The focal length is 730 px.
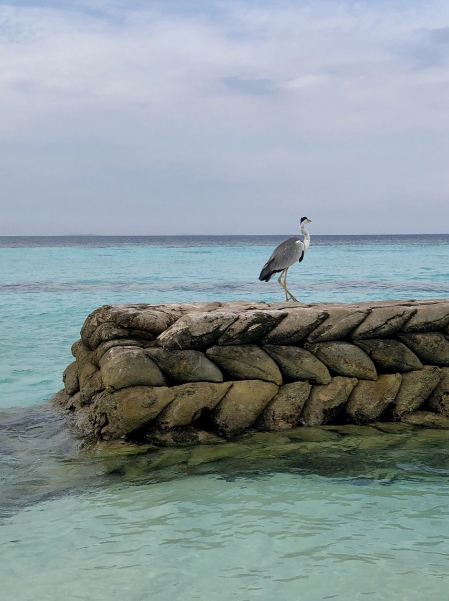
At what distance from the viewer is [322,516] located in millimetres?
4217

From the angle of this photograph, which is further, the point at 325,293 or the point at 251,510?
the point at 325,293

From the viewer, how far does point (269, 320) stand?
601 centimetres

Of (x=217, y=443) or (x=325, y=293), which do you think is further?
(x=325, y=293)

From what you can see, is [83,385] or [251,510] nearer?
[251,510]

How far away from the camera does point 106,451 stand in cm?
565

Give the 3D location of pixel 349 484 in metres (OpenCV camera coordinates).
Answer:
(0.81, 1.19, 4.73)

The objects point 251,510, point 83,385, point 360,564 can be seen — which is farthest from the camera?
point 83,385

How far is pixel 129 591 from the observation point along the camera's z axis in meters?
3.42

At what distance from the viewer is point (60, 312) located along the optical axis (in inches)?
716

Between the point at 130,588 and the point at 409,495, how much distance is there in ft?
6.19

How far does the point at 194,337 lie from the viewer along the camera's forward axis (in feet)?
19.2

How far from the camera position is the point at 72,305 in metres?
20.2

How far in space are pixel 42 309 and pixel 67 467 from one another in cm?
1401

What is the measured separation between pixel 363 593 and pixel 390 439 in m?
2.52

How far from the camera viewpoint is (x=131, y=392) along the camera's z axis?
18.6 ft

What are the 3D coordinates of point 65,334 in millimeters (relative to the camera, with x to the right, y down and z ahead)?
(-2967, 636, 13968)

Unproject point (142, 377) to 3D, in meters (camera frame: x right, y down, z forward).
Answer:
(-0.62, 0.59, 5.67)

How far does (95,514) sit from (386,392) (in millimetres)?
2713

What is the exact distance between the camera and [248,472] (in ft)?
16.6

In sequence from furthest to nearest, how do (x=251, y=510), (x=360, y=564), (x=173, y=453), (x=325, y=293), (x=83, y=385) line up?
1. (x=325, y=293)
2. (x=83, y=385)
3. (x=173, y=453)
4. (x=251, y=510)
5. (x=360, y=564)

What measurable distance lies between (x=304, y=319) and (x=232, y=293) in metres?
17.4

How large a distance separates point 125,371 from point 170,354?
367 mm
